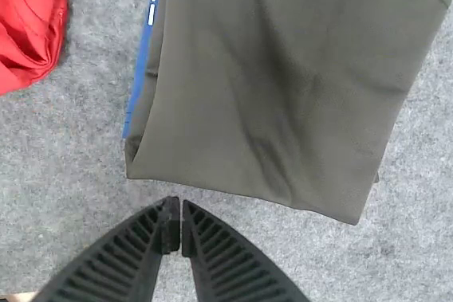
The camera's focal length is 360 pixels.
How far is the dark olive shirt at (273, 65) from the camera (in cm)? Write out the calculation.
Physical span ≈ 14.5 cm
Edge pixels: (149, 40), (407, 94)
Span in pixels = sqrt((407 - 149)^2 + (94 - 40)^2) = 264 px
Distance = focal length * physical span / span in pixels = 360 * 14.5 / 264 = 19.8 cm
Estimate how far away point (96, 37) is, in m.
0.245
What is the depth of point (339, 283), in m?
0.312
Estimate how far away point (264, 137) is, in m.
0.224
